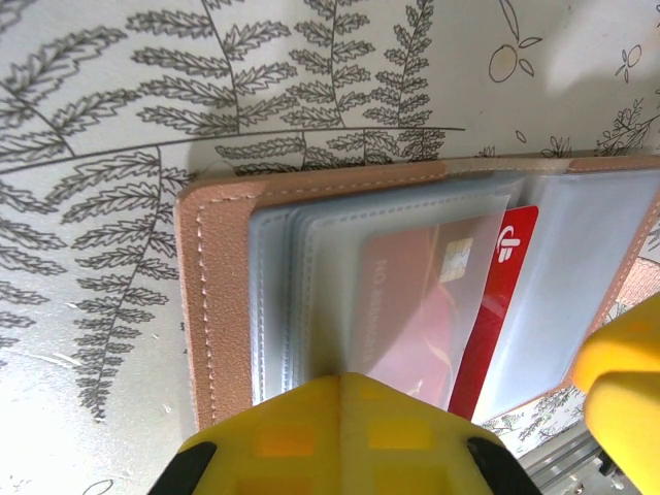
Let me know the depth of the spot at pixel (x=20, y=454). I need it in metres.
0.075 m

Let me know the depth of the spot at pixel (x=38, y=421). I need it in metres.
0.074 m

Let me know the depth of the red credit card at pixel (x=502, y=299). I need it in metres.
0.118 m

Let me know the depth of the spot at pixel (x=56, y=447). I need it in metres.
0.079 m

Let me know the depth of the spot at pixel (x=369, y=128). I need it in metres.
0.080 m

